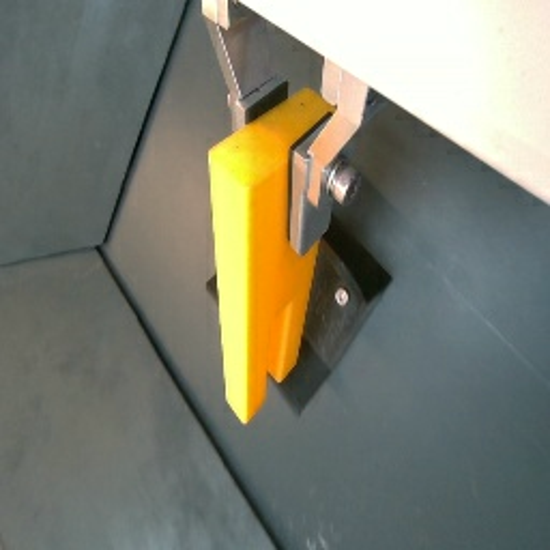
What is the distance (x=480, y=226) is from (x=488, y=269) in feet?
0.074

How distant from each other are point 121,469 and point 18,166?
283 mm

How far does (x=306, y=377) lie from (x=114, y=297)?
10.62 inches

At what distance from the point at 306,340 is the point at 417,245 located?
0.354 feet

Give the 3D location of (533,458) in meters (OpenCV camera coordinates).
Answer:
(0.176, 0.092, 0.221)

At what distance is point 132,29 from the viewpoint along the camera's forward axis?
1.098 feet

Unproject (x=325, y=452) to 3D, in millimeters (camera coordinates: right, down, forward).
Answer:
(51, 120, 301)

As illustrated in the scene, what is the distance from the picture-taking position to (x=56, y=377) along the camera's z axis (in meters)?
0.386

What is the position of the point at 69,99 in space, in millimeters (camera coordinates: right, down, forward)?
(-214, -141, 357)

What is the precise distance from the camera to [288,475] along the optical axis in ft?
1.062

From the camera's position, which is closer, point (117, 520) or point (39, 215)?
point (117, 520)

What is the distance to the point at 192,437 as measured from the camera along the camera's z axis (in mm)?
364

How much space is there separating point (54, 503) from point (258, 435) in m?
0.218

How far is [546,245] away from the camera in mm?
207

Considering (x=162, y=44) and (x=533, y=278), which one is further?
(x=162, y=44)

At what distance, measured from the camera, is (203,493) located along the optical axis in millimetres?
345

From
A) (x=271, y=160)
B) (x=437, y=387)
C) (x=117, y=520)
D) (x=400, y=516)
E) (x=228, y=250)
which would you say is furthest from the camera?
(x=117, y=520)

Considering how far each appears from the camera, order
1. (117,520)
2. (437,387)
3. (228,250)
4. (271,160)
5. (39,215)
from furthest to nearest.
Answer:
(39,215) → (117,520) → (437,387) → (228,250) → (271,160)

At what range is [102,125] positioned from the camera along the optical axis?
373 millimetres

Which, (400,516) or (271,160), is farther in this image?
(400,516)

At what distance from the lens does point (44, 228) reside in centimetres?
42.0

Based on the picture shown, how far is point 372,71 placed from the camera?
3.04 inches
